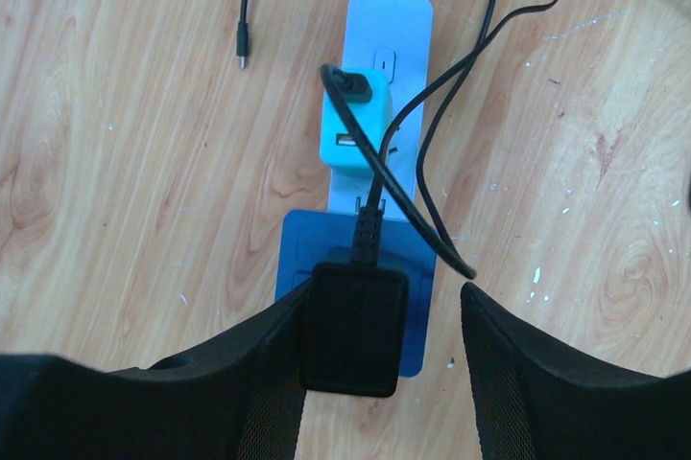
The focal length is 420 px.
Q1. Which is it for the black plug at pixel (352, 326) to reach the white power strip at pixel (400, 38): farther from the camera, or closer to it?
A1. farther

Q2. As seen in the frame, should the black plug at pixel (352, 326) be carried up or down to reach the white power strip at pixel (400, 38)?
A2. up

